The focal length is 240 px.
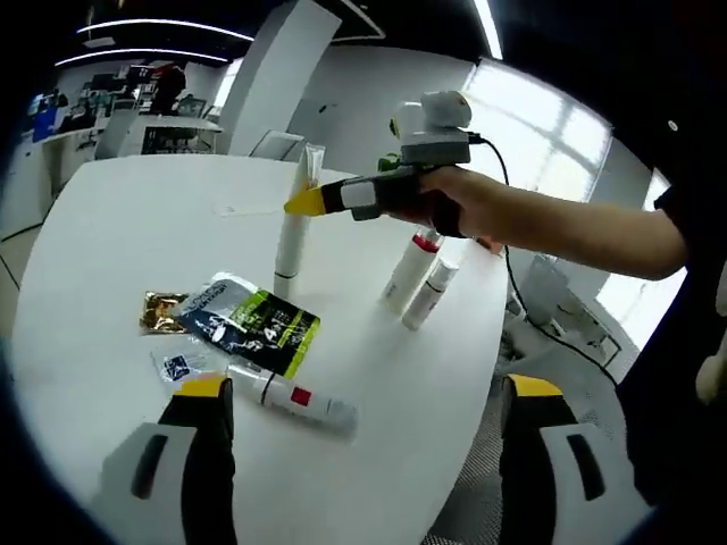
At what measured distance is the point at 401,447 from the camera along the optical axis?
198 mm

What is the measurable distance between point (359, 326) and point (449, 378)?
6.08 inches

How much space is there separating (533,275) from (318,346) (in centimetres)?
180.1

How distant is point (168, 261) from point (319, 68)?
4174mm

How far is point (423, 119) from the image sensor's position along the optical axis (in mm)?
176

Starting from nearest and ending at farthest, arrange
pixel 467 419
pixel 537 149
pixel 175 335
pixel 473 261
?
pixel 175 335 < pixel 467 419 < pixel 473 261 < pixel 537 149

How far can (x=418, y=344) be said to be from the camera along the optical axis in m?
0.354

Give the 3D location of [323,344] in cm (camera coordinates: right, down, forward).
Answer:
(-5.6, 8.9, 28.2)

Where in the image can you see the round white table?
(136, 227)

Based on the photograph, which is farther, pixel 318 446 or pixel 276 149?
pixel 276 149

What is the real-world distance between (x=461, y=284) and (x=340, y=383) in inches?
19.85

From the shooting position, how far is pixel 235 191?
548 mm

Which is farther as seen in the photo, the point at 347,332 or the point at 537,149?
the point at 537,149

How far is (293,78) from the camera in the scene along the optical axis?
2078 millimetres

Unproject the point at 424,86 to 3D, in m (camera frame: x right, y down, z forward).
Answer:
(0.664, -2.220, 2.200)

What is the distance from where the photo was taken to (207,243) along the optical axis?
0.334 metres

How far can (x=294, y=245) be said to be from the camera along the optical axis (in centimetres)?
26.5

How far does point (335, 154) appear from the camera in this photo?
2.982m
